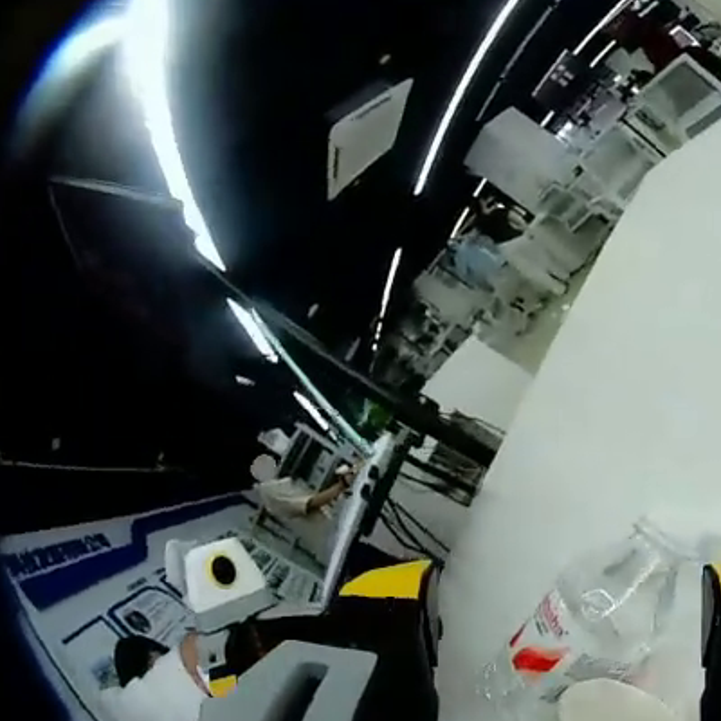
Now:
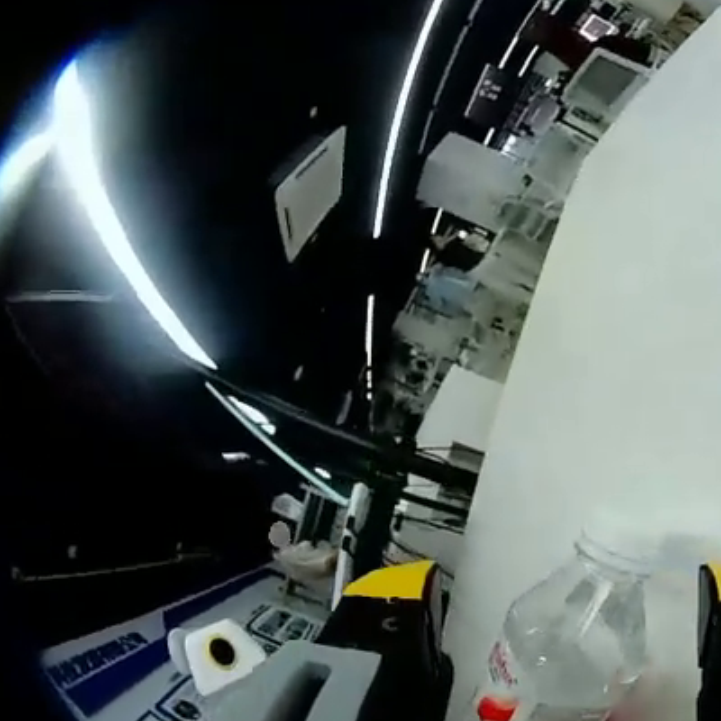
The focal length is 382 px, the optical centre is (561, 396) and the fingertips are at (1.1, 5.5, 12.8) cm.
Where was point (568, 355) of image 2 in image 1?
[606, 359]
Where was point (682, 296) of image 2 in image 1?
out of view
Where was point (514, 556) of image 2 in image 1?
[530, 533]
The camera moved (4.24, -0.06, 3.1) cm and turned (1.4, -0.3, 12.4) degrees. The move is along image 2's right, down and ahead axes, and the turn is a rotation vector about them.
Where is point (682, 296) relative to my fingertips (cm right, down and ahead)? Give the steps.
Same point in image 1: out of view, so can't triangulate
Depth ≈ 21.8 cm
Right of the camera ≈ 7.3 cm
Down from the camera ≈ -6.1 cm
From the fingertips = (right, down, depth) − fingertips = (7.3, -6.1, 21.8) − (1.1, 5.5, 12.8) = (6.2, -11.6, 9.0) cm
Is that point where the fingertips would close? no
